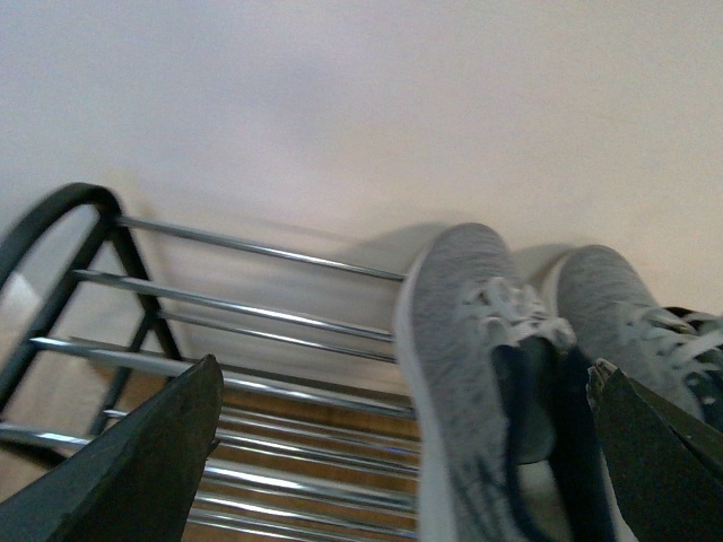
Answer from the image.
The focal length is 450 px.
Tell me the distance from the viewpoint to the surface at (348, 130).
About 29.9 centimetres.
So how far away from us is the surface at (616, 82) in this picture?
25.6 centimetres, roughly.
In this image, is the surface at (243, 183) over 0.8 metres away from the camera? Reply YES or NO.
NO
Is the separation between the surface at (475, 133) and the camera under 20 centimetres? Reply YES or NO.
NO
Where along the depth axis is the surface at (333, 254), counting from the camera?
I'd say 39.6 centimetres.
